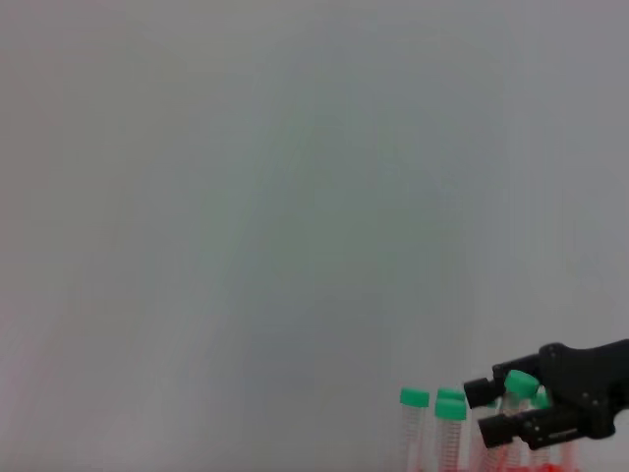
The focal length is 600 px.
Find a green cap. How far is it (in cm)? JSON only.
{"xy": [411, 397], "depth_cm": 34.6}
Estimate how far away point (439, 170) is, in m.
0.61
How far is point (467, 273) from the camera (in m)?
0.63
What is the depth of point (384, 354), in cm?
61.7
